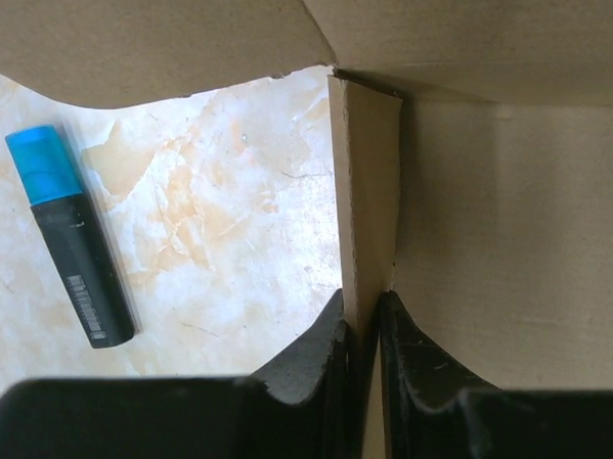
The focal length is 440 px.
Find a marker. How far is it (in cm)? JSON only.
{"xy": [61, 210], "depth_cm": 19.5}
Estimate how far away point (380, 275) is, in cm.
13.3
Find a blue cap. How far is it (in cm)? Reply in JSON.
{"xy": [44, 166], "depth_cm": 19.4}
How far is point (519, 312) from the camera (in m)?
0.15
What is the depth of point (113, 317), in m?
0.21
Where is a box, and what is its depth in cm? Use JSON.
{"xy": [562, 132], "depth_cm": 13.3}
